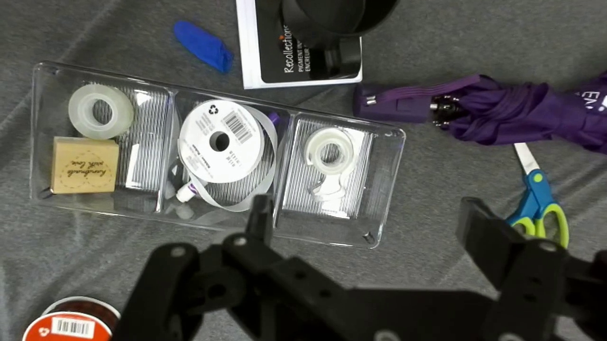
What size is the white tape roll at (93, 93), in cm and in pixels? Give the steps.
Actual span ≈ 5.2 cm
Edges: (101, 85), (101, 139)
Span in pixels = 139 - 85 = 54 px
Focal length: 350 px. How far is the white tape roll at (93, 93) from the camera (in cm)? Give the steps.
Depth = focal length * actual span / span in pixels = 350 * 5.2 / 54 = 33.7 cm
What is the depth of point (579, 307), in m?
0.113
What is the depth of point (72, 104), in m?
0.333
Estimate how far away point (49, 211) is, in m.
0.373
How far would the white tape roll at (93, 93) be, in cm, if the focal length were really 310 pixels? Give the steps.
Depth = focal length * actual span / span in pixels = 310 * 5.2 / 54 = 29.9 cm
